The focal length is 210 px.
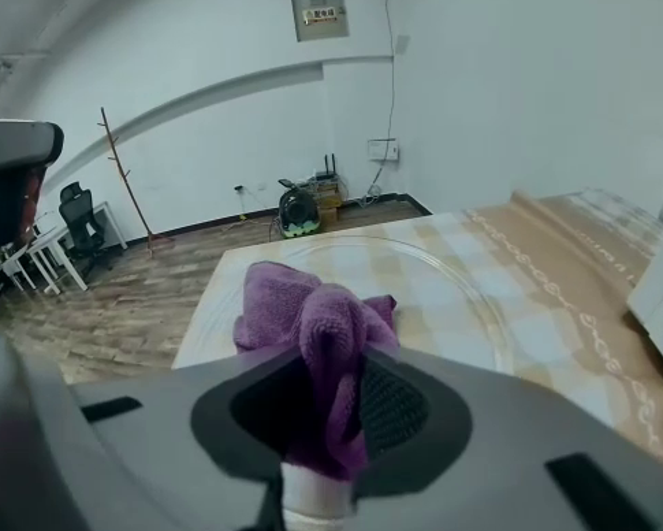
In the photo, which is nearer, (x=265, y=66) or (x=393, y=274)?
(x=393, y=274)

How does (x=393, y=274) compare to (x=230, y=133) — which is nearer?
(x=393, y=274)

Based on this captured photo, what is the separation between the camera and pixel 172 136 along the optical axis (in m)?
1.602

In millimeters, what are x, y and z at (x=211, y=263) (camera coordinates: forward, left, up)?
(1674, 1058, 2)

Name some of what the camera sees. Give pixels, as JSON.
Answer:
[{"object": "purple cloth", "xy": [308, 312]}, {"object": "glass turntable plate", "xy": [466, 275]}]

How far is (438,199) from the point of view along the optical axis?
1522 mm

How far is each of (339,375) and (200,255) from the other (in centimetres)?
213.7

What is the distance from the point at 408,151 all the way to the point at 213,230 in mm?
2285

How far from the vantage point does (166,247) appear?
6.704 feet

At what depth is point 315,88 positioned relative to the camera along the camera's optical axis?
1513 millimetres

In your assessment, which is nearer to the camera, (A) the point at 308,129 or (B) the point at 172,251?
(A) the point at 308,129

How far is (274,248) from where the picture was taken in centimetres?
27.4

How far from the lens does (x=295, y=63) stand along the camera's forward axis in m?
1.286

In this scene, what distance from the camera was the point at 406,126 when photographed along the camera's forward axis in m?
1.638

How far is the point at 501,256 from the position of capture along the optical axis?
200mm

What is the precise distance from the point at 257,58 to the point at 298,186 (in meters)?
1.258

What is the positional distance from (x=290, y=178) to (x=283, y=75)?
102.2cm

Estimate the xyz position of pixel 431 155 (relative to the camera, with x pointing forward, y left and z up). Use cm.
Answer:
(142.3, -81.2, 87.5)
